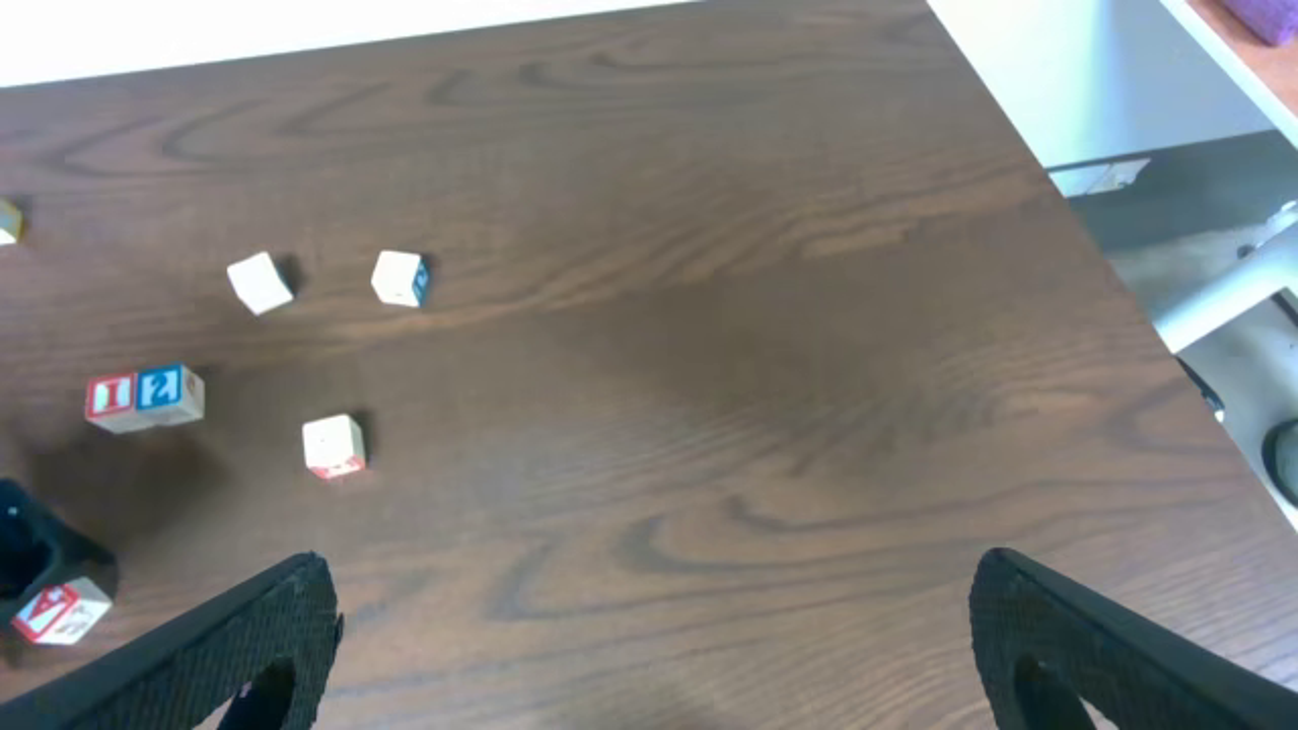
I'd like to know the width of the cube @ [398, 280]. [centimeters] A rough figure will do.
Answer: 4 cm
